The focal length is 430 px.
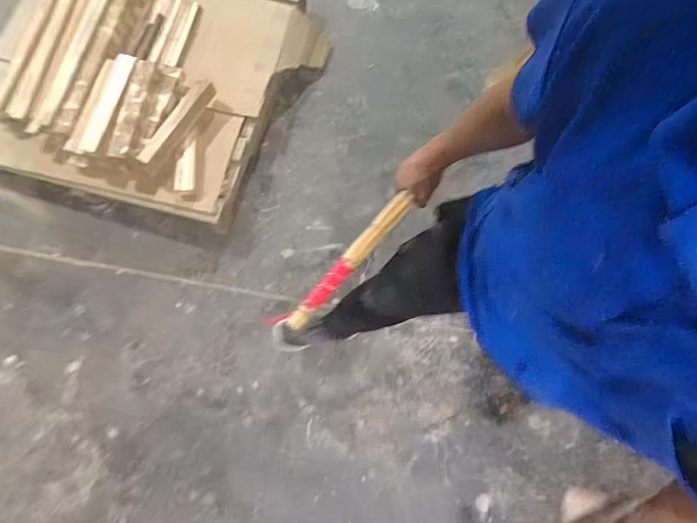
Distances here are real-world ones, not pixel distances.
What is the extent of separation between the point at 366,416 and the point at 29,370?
3.916ft

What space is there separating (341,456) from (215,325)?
628 millimetres

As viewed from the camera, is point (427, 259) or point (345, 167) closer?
point (427, 259)

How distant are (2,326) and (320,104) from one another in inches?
55.11

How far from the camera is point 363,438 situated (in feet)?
4.77

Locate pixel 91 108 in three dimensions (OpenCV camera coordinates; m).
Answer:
(-0.873, -0.521, 1.455)

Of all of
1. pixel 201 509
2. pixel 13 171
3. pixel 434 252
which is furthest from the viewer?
pixel 13 171

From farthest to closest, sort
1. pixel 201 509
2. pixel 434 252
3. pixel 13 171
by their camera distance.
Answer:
pixel 13 171 → pixel 201 509 → pixel 434 252

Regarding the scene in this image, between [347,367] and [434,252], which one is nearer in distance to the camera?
[434,252]

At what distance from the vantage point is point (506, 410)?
4.848 ft

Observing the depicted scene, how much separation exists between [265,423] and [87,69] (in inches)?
56.35

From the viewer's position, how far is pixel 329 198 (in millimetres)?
1638

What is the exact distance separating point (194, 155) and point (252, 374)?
0.78 metres

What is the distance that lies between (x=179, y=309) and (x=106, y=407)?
39.6 centimetres

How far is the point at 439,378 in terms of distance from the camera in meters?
1.50

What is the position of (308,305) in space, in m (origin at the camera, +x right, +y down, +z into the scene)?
(-0.070, 0.075, 0.737)

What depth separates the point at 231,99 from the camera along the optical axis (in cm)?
165.5

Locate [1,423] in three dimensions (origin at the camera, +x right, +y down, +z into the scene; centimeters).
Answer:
(-118.0, 55.1, 145.6)

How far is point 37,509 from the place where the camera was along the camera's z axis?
55.69 inches

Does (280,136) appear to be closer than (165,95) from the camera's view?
No

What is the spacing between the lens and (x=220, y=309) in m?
1.54

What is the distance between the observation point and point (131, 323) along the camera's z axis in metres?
1.58

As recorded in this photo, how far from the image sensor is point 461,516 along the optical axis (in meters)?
1.42
